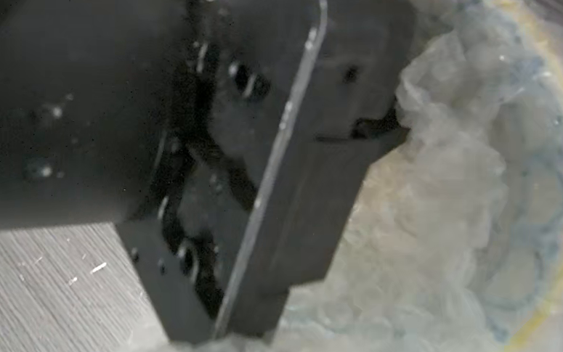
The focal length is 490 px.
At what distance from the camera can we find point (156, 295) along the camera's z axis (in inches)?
3.64

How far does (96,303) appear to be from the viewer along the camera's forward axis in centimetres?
24.1

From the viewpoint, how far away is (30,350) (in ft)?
0.850

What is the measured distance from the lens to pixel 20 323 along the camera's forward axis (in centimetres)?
26.1
